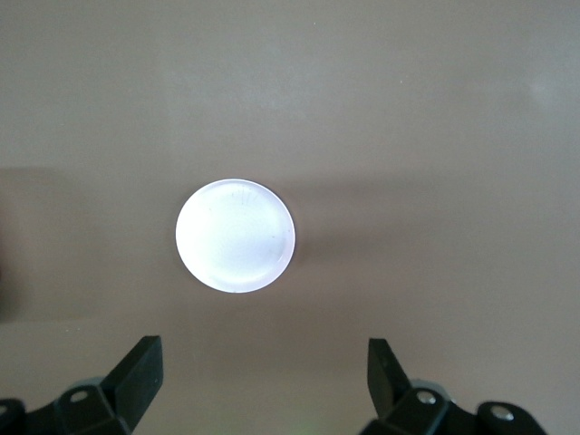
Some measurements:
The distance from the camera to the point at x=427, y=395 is 105 mm.
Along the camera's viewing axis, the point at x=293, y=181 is 545 mm out.
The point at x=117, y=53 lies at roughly 497 mm from the camera.
